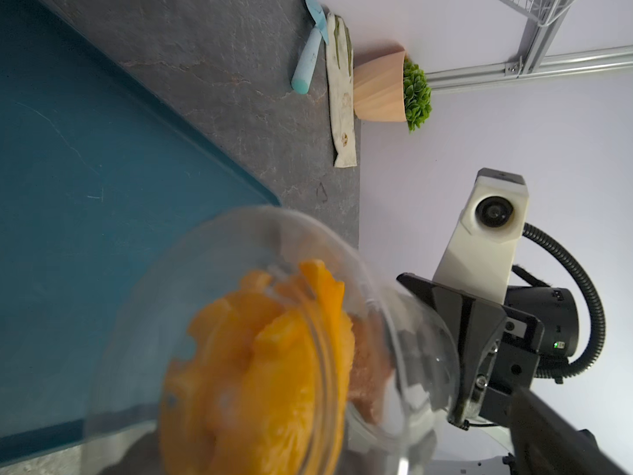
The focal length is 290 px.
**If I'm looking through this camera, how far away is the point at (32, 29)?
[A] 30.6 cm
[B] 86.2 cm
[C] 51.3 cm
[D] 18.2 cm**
D

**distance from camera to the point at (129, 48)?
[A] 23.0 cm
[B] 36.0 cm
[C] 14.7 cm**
A

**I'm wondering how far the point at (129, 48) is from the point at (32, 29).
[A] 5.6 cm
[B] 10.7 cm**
A

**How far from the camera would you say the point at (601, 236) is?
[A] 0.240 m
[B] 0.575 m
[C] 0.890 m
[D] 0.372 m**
B

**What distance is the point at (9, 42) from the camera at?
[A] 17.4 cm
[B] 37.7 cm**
A

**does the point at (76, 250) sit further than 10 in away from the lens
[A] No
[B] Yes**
A

